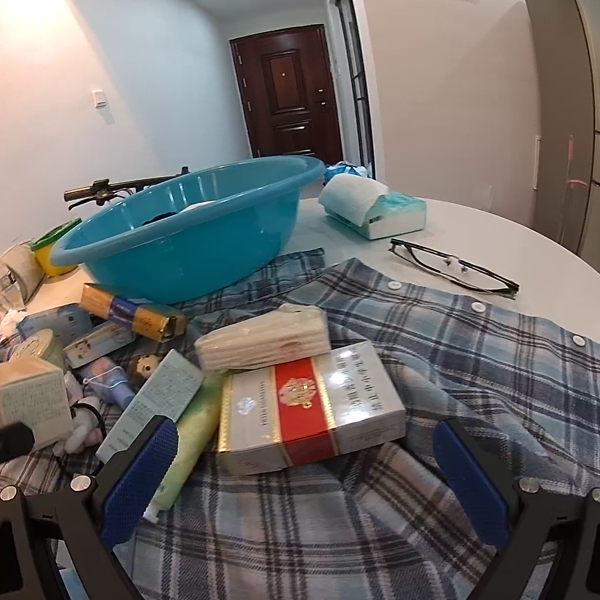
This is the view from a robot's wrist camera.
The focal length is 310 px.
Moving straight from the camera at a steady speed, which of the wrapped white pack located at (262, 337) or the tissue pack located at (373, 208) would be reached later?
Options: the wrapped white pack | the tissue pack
the tissue pack
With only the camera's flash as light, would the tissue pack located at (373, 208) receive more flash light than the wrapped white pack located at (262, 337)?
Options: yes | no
no
